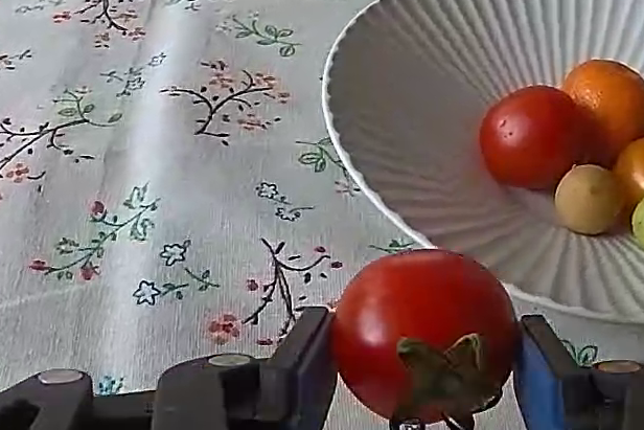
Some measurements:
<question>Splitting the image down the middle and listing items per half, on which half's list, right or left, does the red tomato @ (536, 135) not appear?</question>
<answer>left</answer>
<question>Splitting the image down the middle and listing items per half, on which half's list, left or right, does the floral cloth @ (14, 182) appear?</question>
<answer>left</answer>
